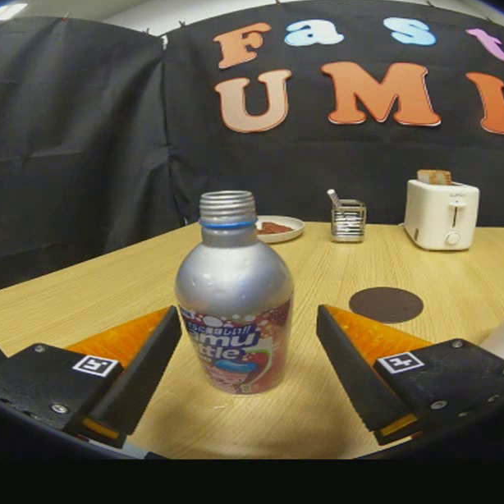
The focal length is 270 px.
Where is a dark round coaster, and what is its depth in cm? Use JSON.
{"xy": [383, 304], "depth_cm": 30.1}
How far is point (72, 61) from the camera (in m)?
0.777
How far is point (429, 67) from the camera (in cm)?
57.6
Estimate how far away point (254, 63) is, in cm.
89.7
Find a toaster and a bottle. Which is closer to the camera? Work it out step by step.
Toaster: at (442, 203), depth ≈ 42.1 cm
Bottle: at (234, 285), depth ≈ 14.0 cm
Comparison: 14.0 < 42.1
Closer to the camera: bottle
